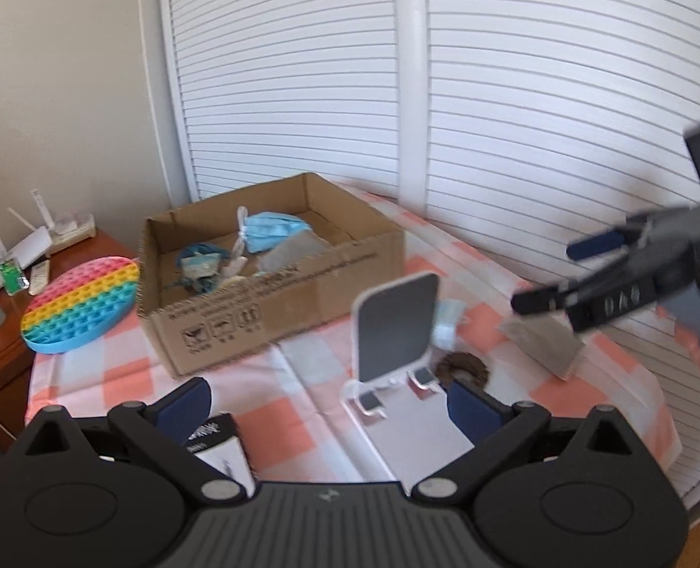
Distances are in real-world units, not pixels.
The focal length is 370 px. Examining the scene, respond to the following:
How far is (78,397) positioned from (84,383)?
0.067ft

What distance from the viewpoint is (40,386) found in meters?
0.282

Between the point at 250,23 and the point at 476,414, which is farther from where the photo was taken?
the point at 250,23

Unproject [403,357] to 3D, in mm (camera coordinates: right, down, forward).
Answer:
(39, 53, 262)

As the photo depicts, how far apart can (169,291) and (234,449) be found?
235mm

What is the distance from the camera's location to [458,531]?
0.045 metres

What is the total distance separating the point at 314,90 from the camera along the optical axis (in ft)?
2.054

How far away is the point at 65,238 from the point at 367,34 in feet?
2.534

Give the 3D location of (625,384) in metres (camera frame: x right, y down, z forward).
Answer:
(0.262, 0.091, 0.266)

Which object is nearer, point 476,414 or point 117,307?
point 476,414

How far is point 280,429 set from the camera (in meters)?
0.266

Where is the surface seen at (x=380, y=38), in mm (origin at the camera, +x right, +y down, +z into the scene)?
(55, -395, 497)

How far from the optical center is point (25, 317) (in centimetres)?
36.2

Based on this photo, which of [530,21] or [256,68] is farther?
[256,68]

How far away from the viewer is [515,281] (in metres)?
0.402

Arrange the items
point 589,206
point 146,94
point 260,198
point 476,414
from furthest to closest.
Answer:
point 146,94 → point 260,198 → point 589,206 → point 476,414

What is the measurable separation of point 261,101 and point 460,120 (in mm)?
455

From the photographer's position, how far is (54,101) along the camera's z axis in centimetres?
61.9

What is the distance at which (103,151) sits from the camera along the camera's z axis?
2.617 ft

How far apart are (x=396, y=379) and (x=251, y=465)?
12.7 centimetres

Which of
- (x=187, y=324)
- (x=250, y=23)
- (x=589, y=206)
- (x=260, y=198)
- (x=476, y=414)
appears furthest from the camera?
(x=250, y=23)

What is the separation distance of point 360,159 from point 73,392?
0.581m

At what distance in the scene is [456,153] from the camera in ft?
1.640
